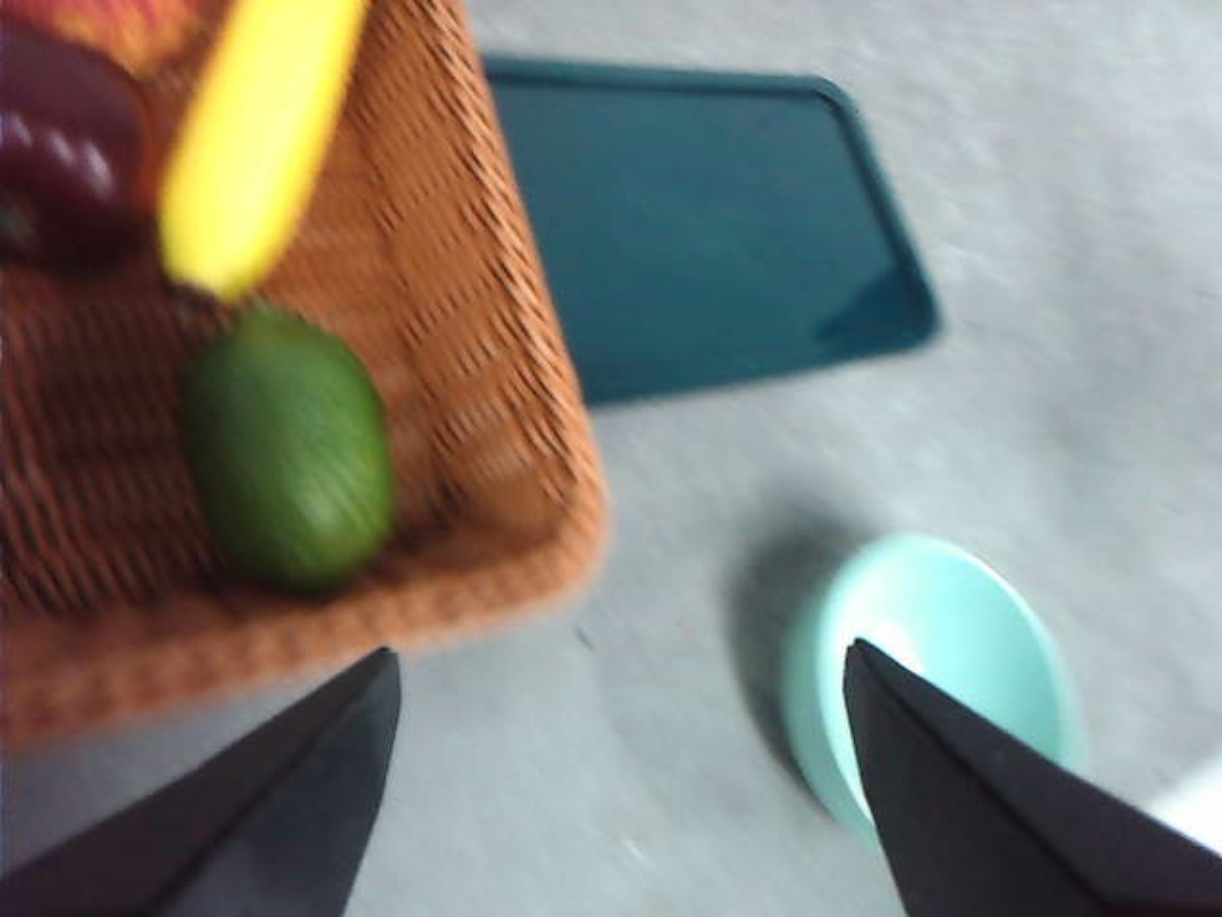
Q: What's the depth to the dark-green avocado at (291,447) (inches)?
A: 9.2in
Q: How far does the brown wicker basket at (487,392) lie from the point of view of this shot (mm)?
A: 292mm
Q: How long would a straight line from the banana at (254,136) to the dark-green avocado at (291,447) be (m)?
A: 0.108m
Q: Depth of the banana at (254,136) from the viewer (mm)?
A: 272mm
